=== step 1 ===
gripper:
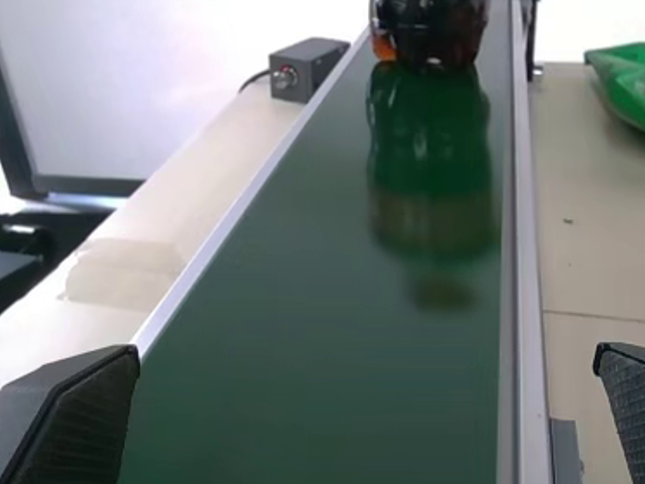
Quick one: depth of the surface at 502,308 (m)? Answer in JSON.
{"answer_m": 0.167}
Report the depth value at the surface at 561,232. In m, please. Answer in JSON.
{"answer_m": 0.349}
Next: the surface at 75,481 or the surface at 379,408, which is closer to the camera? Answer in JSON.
{"answer": "surface at 75,481"}
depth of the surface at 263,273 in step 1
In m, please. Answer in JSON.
{"answer_m": 0.185}
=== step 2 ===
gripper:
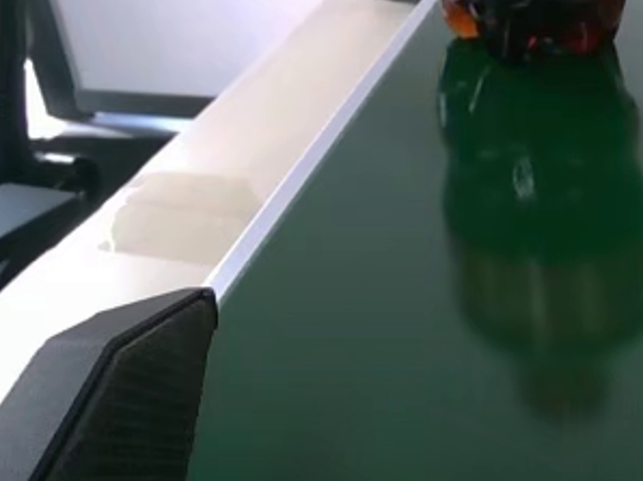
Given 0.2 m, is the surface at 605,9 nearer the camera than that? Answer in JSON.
{"answer": false}
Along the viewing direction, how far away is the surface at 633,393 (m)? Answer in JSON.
{"answer_m": 0.131}
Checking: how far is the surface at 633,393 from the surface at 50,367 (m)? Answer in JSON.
{"answer_m": 0.092}
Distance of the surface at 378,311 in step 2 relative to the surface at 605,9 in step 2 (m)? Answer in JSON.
{"answer_m": 0.149}
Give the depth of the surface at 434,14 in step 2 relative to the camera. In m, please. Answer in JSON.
{"answer_m": 0.303}
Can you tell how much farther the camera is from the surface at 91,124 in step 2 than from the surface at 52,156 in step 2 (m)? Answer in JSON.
{"answer_m": 0.386}
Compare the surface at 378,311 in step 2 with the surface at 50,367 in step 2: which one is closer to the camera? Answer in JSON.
{"answer": "surface at 50,367 in step 2"}
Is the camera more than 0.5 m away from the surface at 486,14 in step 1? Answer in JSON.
{"answer": false}
